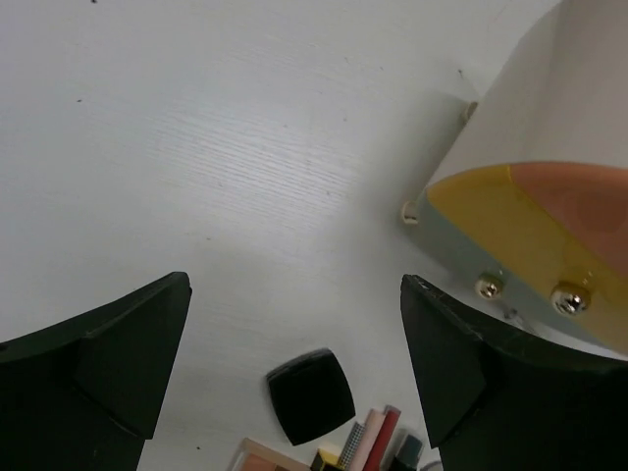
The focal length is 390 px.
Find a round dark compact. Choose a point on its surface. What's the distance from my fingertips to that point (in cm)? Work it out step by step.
Where the fingertips would meet: pixel (292, 282), depth ≈ 14.9 cm
Round dark compact: pixel (310, 392), depth ≈ 33.2 cm
Ahead = object depth − fingertip depth = 33.2 − 14.9 = 18.3 cm
Right of the fingertips ≈ 0.9 cm
Down from the fingertips ≈ 11.6 cm
Straight-line distance = √(ahead² + right² + down²) = √(18.3² + 0.9² + 11.6²) = 21.7 cm
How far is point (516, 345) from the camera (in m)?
0.08
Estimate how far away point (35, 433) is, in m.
0.07
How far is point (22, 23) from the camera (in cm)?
31.2
